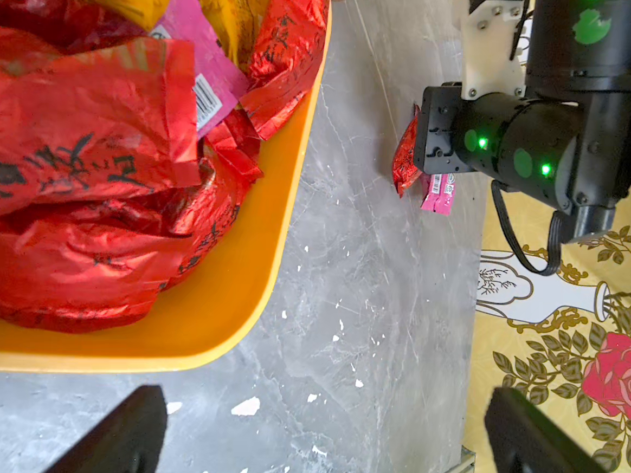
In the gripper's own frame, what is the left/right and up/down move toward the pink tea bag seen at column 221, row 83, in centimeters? left: 4.7 centimeters and up: 5.7 centimeters
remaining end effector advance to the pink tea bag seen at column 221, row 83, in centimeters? roughly 11.9 centimeters
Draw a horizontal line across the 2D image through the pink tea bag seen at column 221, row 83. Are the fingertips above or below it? below
